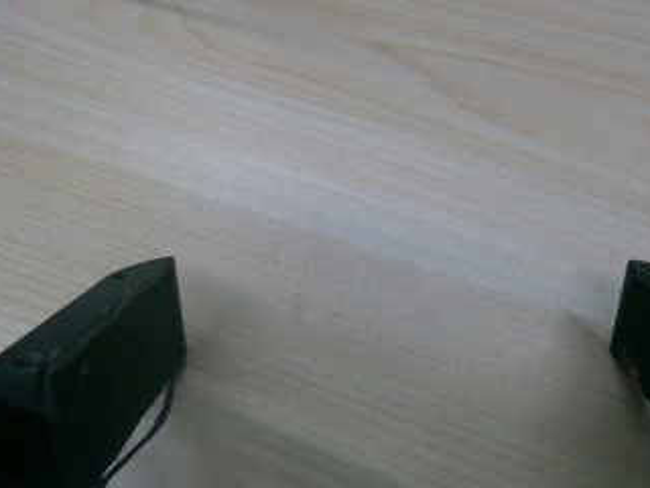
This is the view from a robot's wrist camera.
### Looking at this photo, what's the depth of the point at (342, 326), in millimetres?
112

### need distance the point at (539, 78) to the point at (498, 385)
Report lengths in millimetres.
101

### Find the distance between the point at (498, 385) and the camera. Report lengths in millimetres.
102

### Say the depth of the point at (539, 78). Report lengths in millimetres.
141

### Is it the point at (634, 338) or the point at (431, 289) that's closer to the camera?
point at (634, 338)

